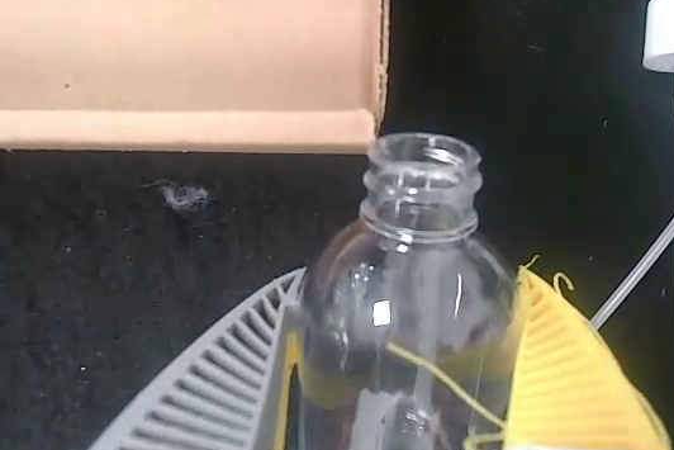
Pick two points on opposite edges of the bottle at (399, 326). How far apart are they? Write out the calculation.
True size: about 3.8 cm
Opposite edges: (304, 326), (508, 326)
Size in the image = 508 - 304 = 204 px
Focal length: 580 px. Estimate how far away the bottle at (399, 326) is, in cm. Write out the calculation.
Distance = focal length * true size / size in the image = 580 * 3.8 / 204 = 10.8 cm
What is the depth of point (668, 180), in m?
0.171
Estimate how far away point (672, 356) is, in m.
0.172
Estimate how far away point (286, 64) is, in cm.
16.9
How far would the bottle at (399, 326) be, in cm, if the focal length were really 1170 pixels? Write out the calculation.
Distance = focal length * true size / size in the image = 1170 * 3.8 / 204 = 21.8 cm
